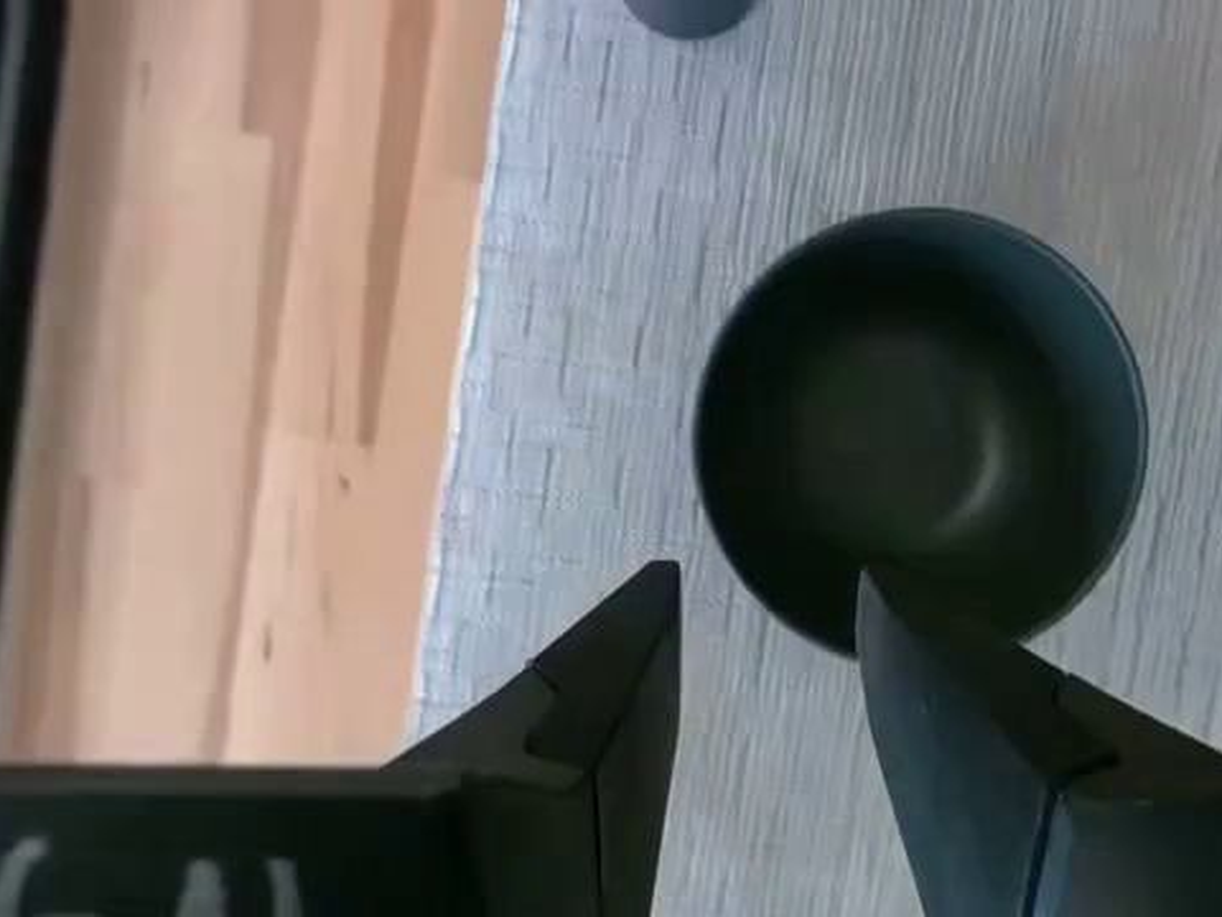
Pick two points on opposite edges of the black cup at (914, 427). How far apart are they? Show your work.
Actual size ≈ 15.0 cm
Opposite edges: (696, 447), (1145, 407)
Size in the image = √((1145 − 696)² + (447 − 407)²) = 451 px
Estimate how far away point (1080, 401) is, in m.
0.29
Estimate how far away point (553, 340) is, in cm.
33.8
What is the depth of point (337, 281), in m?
0.33
